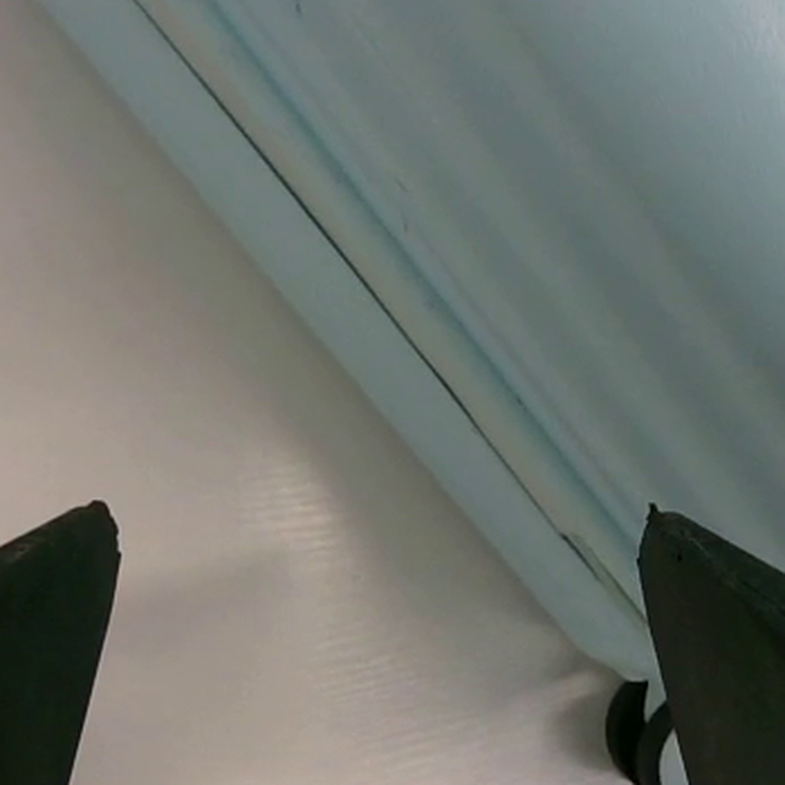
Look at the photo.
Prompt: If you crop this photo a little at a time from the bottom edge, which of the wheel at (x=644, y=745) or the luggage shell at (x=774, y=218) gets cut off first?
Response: The wheel.

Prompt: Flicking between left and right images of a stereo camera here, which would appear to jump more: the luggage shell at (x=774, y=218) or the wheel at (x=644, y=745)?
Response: The luggage shell.

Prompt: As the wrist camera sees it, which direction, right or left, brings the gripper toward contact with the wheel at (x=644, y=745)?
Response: Right.

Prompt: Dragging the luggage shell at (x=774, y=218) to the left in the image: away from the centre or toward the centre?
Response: Toward the centre.

